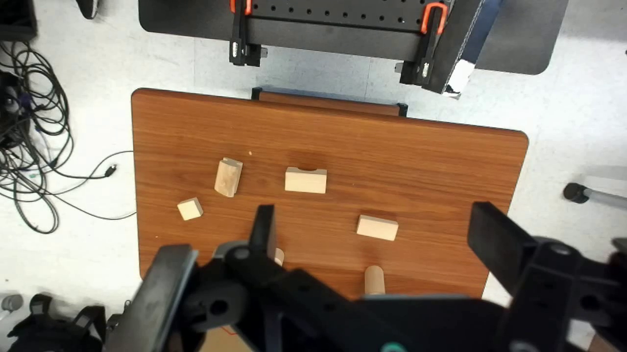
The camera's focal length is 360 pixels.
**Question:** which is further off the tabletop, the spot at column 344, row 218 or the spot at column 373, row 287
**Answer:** It's the spot at column 373, row 287.

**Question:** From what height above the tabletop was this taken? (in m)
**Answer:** It's 0.532m up.

